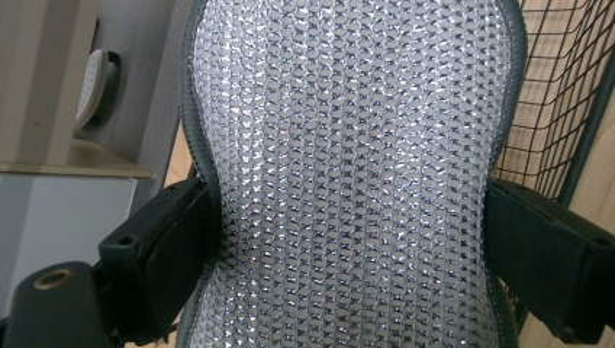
Query: How much distance separates the camera from pixel x=369, y=253?
a) 38 mm
b) 78 mm
c) 55 mm
d) 111 mm
Result: b
Query: How far does the camera sit from pixel x=128, y=203?
a) 345 mm
b) 2500 mm
c) 667 mm
d) 1292 mm
Result: d
Query: In three-dimensional space, how far apart are pixel x=270, y=41 and pixel x=128, y=203?
a) 1428 mm
b) 730 mm
Result: a
Query: Guess how far pixel x=598, y=160 is from the lens.
a) 35 mm
b) 349 mm
c) 76 mm
d) 163 mm
Result: d
Query: Any idea how far pixel x=369, y=253 is from pixel x=598, y=160?
a) 163 mm
b) 78 mm
c) 338 mm
d) 704 mm
Result: a
Query: depth of pixel x=270, y=41
a) 8 mm
b) 36 mm
c) 17 mm
d) 75 mm
Result: d
Query: Quick one: depth of pixel x=353, y=316?
a) 211 mm
b) 78 mm
c) 129 mm
Result: b
Query: Tell me if pixel x=392, y=102 is nearer to the camera than 50 mm.
a) Yes
b) No
Result: b
